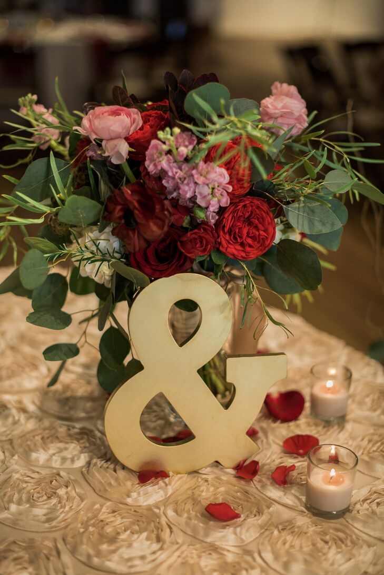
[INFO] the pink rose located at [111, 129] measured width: 5.2 cm
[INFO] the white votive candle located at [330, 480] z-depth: 101.2 cm
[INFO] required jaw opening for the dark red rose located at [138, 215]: 6.6 cm
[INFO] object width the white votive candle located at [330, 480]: 4.8 cm
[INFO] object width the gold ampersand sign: 17.8 cm
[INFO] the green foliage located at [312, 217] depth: 105.8 cm
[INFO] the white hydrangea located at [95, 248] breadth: 6.1 cm
